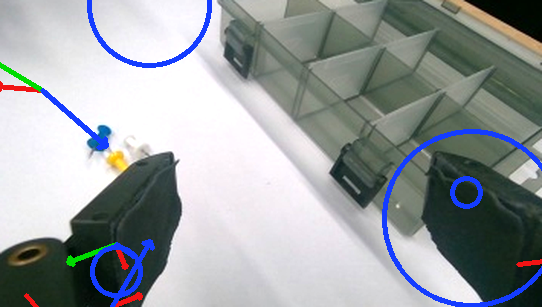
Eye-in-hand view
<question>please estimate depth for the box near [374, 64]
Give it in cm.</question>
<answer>22.0</answer>
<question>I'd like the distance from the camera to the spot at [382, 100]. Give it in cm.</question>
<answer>22.8</answer>
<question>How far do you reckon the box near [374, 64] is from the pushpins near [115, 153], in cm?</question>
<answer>16.8</answer>
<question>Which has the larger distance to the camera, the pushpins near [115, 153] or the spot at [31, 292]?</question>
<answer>pushpins near [115, 153]</answer>
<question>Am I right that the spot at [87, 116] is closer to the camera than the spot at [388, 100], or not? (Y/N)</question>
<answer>Y</answer>
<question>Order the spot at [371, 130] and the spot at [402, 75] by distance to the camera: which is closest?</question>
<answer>spot at [371, 130]</answer>
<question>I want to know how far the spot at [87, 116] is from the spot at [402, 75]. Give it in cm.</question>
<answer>19.2</answer>
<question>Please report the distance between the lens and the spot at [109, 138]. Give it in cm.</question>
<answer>18.2</answer>
